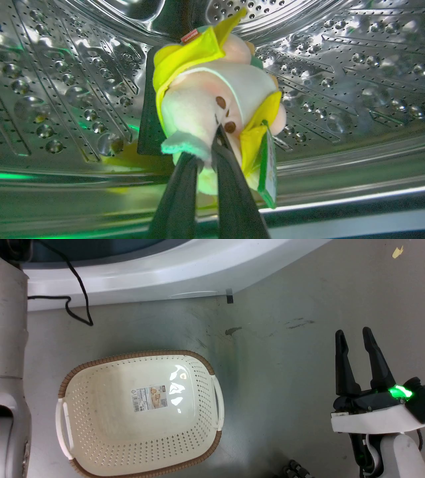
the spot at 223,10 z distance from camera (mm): 291
